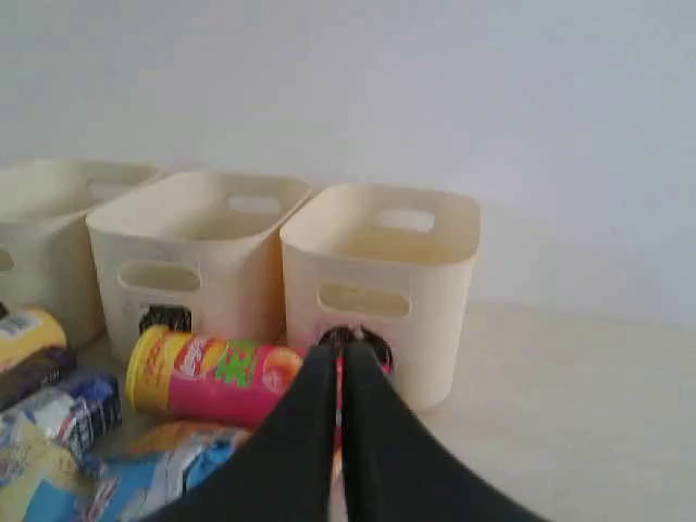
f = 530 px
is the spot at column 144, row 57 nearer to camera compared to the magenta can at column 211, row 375 no
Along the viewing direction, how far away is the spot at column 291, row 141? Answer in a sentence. The camera is separated from the spot at column 291, row 141 by 674 mm.
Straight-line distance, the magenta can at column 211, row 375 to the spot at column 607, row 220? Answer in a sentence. The magenta can at column 211, row 375 and the spot at column 607, row 220 sit about 489 mm from each other.
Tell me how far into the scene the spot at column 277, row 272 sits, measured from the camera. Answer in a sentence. The depth of the spot at column 277, row 272 is 523 mm.
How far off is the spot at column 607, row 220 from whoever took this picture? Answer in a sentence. The estimated depth of the spot at column 607, row 220 from the camera is 644 mm.
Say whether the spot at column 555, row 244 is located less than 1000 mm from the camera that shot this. yes
